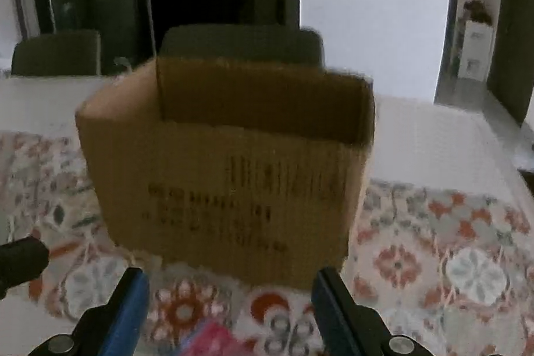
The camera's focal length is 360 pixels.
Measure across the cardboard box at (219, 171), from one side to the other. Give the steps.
Physical size ≈ 20.4 cm
Opposite edges: (211, 269), (230, 61)
Apparent size = √((230 − 211)² + (269 − 61)²) = 209 px
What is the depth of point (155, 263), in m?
0.334
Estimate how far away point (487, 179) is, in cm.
41.4
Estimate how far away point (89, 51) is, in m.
0.834
